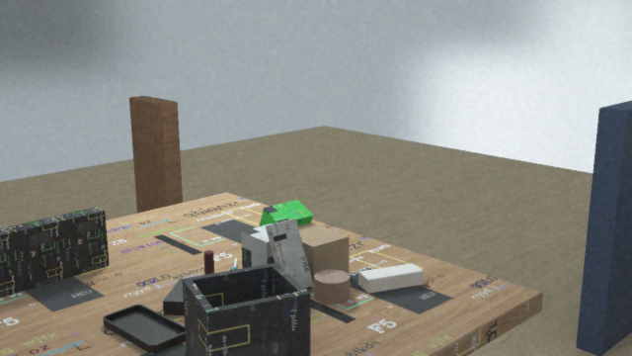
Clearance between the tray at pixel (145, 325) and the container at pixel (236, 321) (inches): 0.7 inches
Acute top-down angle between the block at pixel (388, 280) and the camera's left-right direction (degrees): 21°
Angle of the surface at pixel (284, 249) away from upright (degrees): 23°
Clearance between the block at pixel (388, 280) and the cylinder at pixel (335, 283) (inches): 1.0 inches
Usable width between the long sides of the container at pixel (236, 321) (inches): 3.2 inches
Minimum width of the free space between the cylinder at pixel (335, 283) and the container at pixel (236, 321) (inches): 3.7 inches
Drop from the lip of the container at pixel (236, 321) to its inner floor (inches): 3.1 inches
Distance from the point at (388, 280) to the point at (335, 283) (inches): 3.4 inches
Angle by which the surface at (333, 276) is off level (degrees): 0°
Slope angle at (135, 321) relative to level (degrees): 0°
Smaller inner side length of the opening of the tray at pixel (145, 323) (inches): 2.0 inches
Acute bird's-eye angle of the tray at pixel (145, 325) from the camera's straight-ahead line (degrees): 47°
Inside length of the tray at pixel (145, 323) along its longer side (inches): 4.2 inches
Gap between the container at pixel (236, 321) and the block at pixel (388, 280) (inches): 6.2 inches
